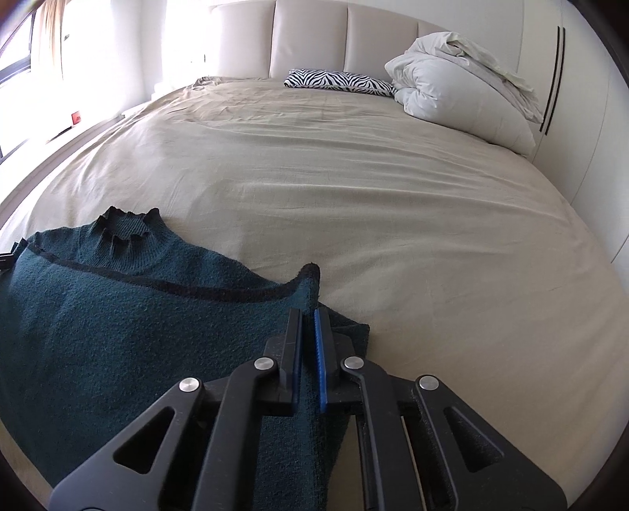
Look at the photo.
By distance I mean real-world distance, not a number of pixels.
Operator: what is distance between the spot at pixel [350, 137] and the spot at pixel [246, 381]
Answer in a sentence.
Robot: That's roughly 49.8 cm.
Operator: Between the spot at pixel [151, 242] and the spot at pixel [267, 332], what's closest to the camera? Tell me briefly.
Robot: Looks like the spot at pixel [267, 332].
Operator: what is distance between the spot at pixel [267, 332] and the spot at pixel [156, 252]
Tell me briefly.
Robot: Best guess: 13.6 cm.
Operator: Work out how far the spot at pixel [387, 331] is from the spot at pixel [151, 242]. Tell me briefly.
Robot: 23.1 cm or so.
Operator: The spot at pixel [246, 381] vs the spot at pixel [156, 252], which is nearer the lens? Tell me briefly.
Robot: The spot at pixel [246, 381], I think.
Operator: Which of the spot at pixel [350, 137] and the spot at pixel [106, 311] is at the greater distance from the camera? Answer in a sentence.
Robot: The spot at pixel [350, 137] is further away.
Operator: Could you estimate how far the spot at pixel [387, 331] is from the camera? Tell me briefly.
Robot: Depth: 17.6 cm.
